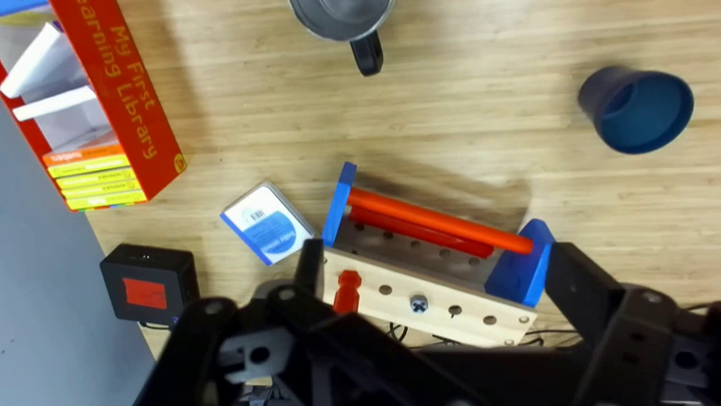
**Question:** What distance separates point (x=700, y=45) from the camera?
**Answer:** 0.41 m

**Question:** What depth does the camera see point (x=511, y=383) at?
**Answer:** 0.09 m

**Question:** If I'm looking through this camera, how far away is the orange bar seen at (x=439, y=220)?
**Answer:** 0.46 m

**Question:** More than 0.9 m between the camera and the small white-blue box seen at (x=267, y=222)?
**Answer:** no

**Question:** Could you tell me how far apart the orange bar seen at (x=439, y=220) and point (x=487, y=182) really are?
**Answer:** 0.09 m

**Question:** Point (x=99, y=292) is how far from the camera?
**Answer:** 1.14 m

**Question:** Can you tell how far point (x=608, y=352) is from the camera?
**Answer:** 0.09 m

